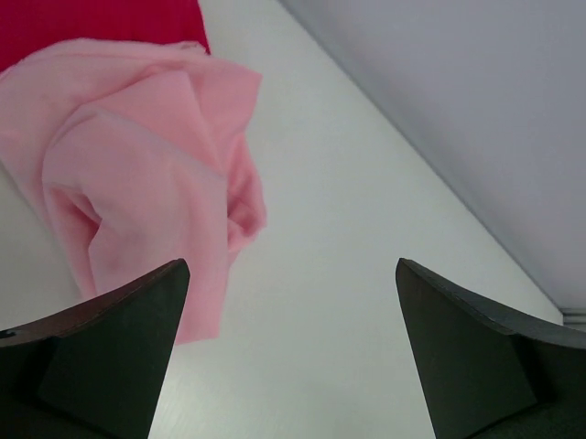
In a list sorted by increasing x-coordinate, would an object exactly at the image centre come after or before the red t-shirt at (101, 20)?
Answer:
after
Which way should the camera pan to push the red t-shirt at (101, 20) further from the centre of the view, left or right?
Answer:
right
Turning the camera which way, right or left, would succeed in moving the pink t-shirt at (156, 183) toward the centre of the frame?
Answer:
left
